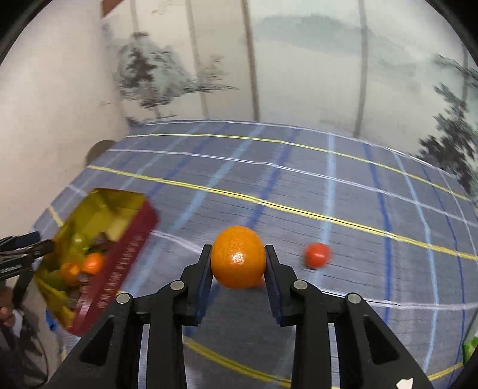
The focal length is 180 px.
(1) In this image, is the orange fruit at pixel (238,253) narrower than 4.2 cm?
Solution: Yep
